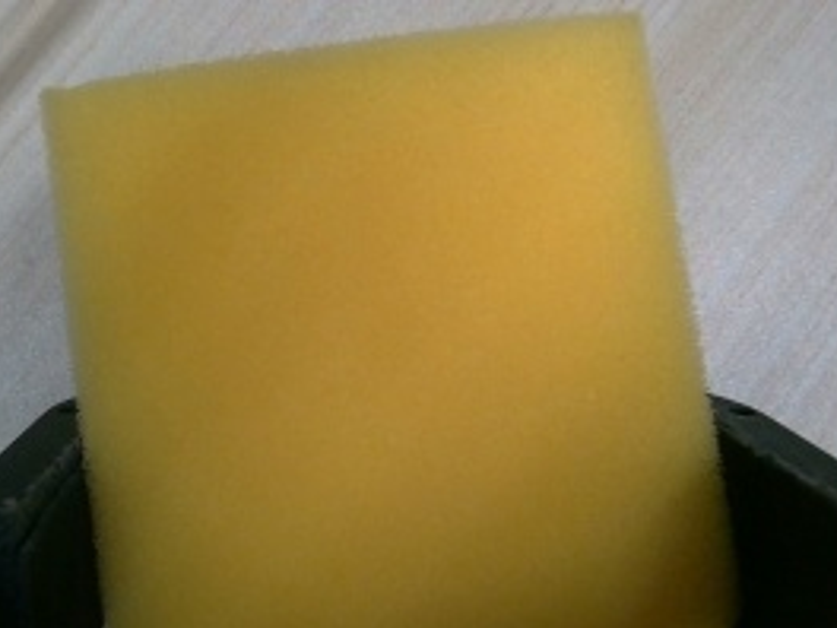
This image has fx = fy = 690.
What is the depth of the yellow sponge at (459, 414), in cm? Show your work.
Physical span ≈ 6.9 cm
Endpoints: (89, 466), (702, 381)
Span in the image = √((702 - 89)² + (466 - 381)²) = 619 px
Depth = focal length · physical span / span in the image = 690 · 6.9 / 619 = 7.7 cm
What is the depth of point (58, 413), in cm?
9.6
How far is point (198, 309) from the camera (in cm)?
7.1
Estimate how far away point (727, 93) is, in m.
0.113
